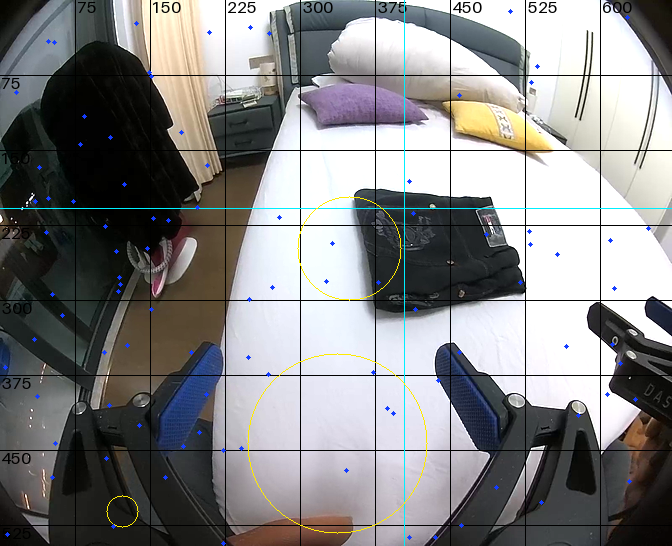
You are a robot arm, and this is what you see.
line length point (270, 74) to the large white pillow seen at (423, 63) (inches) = 49.6
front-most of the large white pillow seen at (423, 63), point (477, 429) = point (477, 429)
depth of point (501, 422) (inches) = 2.3
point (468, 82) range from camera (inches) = 30.6
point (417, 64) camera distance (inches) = 33.3
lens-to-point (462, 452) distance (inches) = 7.8
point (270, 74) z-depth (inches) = 59.3
